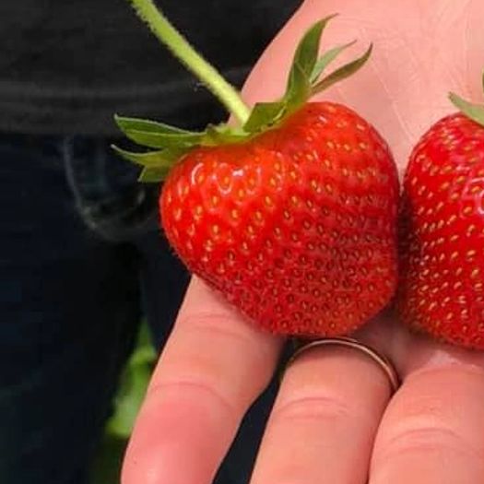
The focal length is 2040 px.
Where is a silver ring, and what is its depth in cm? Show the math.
Location: (356, 348)
Edges: (304, 342), (397, 372)
Span in pixels = √((397 - 304)² + (372 - 342)²) = 98 px
Real span ≈ 1.9 cm
Distance = focal length · real span / span in pixels = 2040 · 1.9 / 98 = 39.6 cm
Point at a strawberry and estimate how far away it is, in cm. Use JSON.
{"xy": [277, 195], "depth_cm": 36.4}
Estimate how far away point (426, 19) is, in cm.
40.7
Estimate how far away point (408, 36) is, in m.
0.408
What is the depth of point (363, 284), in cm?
38.0
